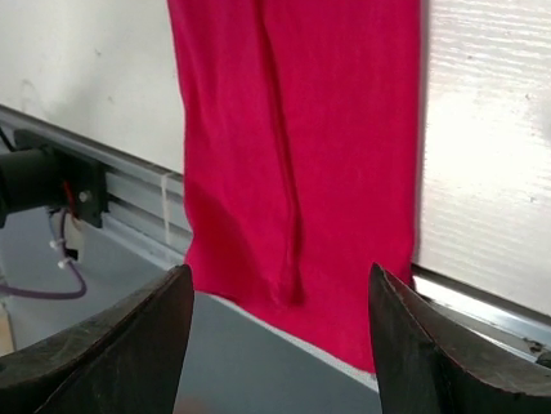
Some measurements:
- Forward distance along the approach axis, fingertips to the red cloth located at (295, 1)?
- about 190 millimeters
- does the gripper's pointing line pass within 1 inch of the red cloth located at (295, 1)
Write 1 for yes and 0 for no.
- 1
